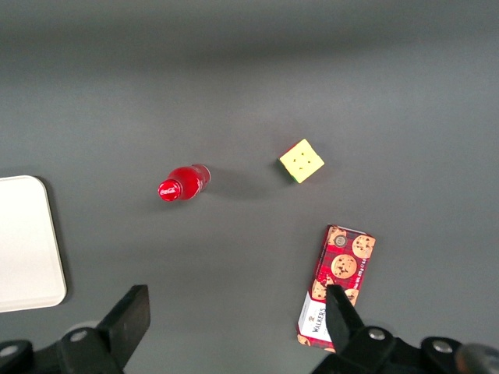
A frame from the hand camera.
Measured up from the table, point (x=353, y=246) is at 4.1 centimeters.
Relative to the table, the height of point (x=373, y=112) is 0.0 centimeters.
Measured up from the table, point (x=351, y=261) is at 4.2 centimeters.
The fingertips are 43.0 centimeters off the table.
